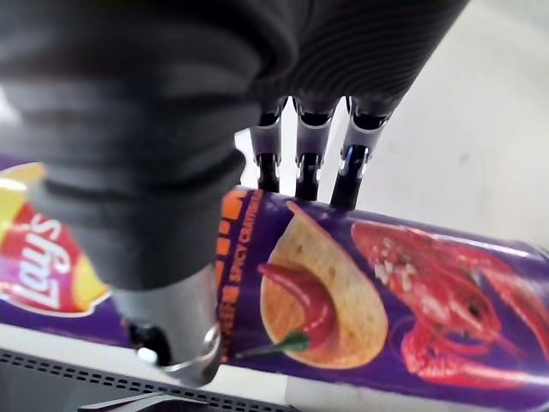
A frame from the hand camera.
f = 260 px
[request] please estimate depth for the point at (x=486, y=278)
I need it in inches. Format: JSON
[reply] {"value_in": 3.8}
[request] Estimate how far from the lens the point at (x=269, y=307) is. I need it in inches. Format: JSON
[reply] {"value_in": 3.5}
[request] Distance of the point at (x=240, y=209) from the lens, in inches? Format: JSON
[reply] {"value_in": 3.8}
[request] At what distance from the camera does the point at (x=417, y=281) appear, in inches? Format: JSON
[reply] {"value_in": 3.7}
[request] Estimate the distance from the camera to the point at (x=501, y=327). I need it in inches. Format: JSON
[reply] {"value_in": 3.7}
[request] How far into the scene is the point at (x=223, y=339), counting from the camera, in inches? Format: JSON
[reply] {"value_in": 3.4}
